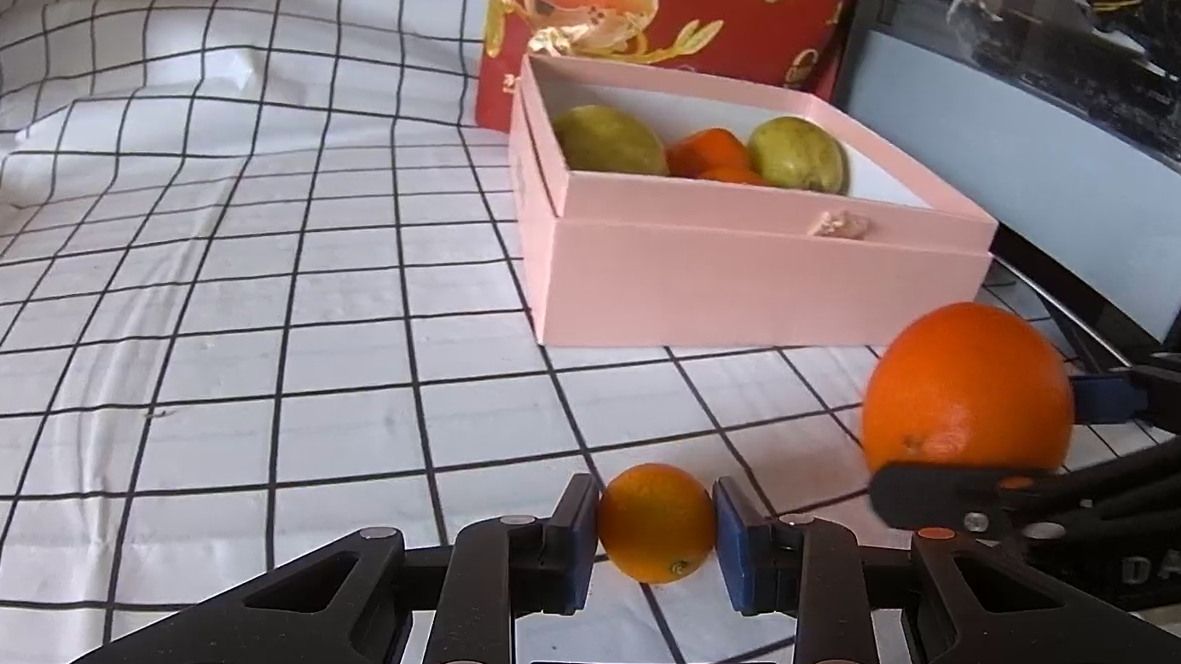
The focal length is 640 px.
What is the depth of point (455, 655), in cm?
6.3
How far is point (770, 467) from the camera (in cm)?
20.3
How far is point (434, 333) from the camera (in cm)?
22.9
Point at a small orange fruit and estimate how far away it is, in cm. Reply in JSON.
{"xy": [655, 519], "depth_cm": 13.1}
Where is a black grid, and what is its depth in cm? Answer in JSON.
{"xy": [247, 311], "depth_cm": 21.5}
